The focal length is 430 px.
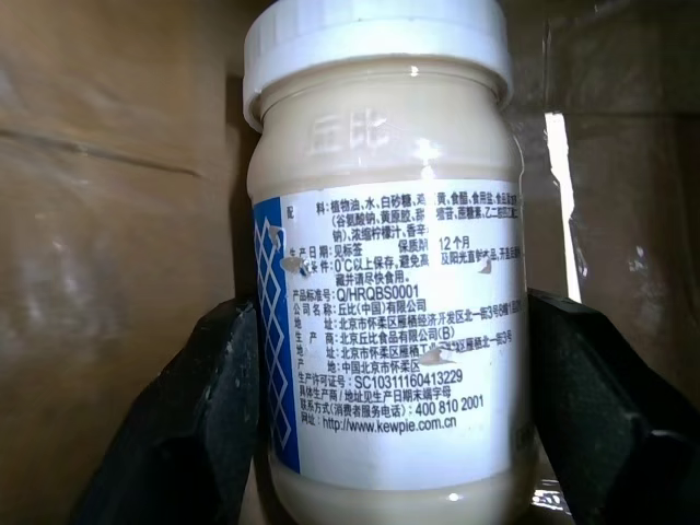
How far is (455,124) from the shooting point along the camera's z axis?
0.073 meters

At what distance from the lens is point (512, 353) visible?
3.03 inches

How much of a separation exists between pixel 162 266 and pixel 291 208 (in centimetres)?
3.1

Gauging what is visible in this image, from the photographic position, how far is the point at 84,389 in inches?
2.88

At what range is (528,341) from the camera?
84mm

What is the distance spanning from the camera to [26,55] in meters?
0.071

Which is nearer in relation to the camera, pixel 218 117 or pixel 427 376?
pixel 427 376

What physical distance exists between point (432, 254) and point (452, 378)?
2.1 cm

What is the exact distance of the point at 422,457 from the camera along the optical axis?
0.071 metres

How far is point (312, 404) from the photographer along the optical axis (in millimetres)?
75

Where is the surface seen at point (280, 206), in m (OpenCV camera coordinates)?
(-0.011, -0.010, 0.077)

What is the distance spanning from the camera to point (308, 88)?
0.251 ft

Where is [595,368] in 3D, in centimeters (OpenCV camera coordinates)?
(3.9, 1.6, 6.6)

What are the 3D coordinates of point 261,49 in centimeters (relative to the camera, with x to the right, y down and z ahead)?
(-1.5, -4.0, 8.0)

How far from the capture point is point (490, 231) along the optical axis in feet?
0.244

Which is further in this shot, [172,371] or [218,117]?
[218,117]

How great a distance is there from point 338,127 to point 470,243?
0.029 m

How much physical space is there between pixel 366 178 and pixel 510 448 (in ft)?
0.176

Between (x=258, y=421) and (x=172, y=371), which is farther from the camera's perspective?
(x=258, y=421)

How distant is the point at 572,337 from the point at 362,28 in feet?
0.204
